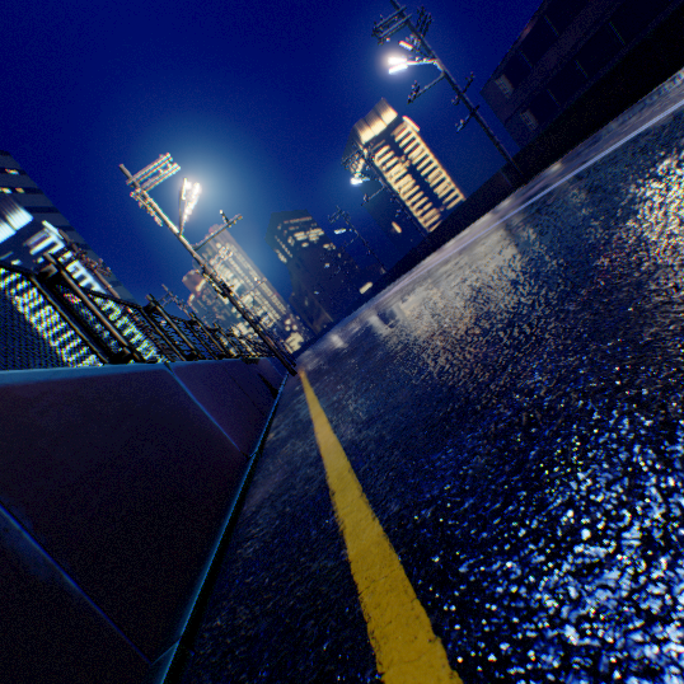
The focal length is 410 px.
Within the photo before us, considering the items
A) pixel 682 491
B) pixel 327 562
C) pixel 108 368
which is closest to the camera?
pixel 682 491

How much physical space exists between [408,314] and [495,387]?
4.45 m

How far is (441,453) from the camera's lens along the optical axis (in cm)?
139

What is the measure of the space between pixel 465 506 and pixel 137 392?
271 cm

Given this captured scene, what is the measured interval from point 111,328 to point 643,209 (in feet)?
13.5

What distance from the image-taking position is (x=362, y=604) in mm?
992

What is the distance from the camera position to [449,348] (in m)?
2.55

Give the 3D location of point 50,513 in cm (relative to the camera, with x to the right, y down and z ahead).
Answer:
(-107, 63, 153)

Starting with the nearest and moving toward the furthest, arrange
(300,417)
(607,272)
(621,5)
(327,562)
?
1. (327,562)
2. (607,272)
3. (300,417)
4. (621,5)

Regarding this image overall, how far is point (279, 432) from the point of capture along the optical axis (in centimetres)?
478

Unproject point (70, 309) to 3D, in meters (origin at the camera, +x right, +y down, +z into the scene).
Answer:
(-2.48, -0.29, 3.84)

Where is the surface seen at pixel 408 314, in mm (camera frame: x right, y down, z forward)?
(990, -394, 5951)

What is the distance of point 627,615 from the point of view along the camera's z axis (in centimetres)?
55

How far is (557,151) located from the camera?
16.2 m

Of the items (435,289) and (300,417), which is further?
(435,289)

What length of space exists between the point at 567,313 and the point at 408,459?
91 cm

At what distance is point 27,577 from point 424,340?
281cm

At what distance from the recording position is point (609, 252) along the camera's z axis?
77.6 inches

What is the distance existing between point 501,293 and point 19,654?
292 centimetres

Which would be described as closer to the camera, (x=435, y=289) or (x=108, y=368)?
(x=108, y=368)

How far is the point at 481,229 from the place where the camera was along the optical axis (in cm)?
1220

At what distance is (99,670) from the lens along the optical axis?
4.06 feet

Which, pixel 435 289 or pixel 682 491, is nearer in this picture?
pixel 682 491
